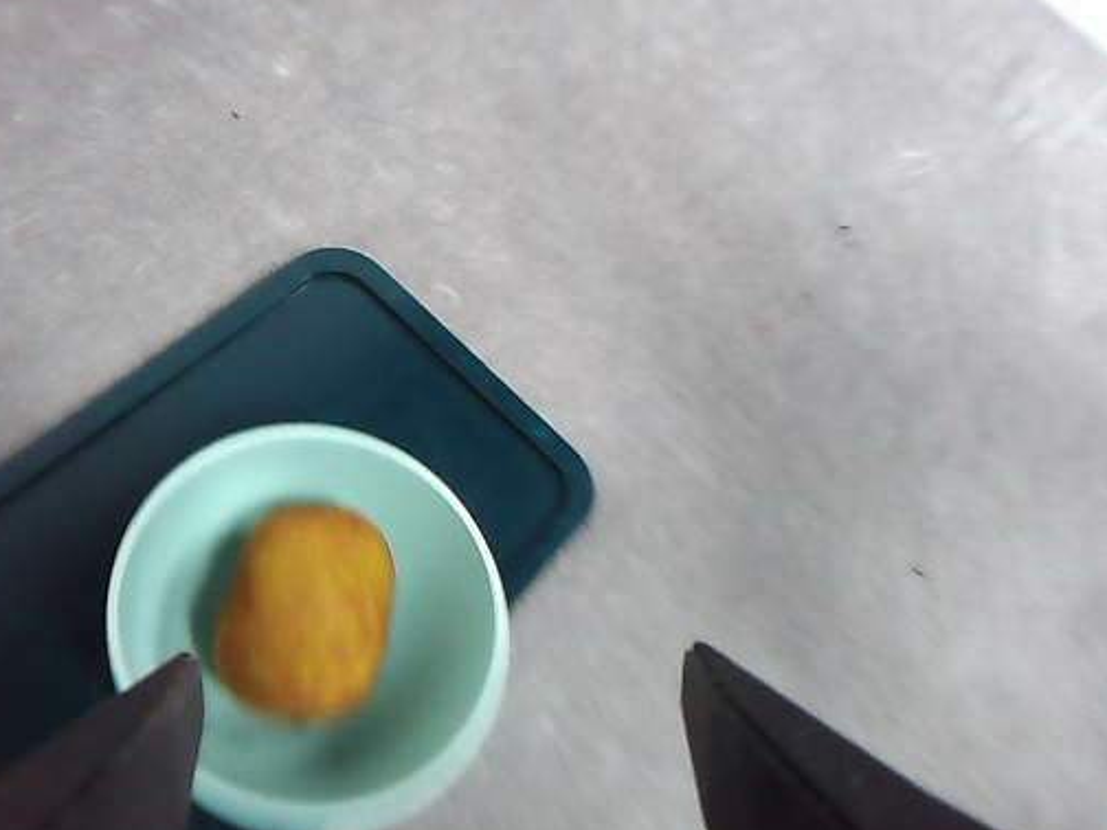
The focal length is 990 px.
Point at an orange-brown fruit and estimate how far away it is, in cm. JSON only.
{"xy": [302, 609], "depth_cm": 30.8}
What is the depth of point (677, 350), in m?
0.473
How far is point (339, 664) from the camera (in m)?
0.309
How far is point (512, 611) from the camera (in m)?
0.387
